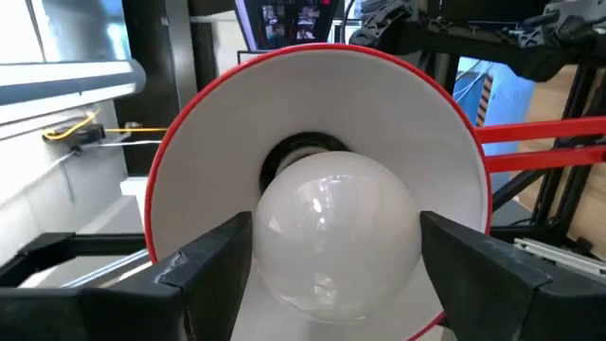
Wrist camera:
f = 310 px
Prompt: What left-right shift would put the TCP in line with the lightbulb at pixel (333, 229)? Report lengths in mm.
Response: 3 millimeters left

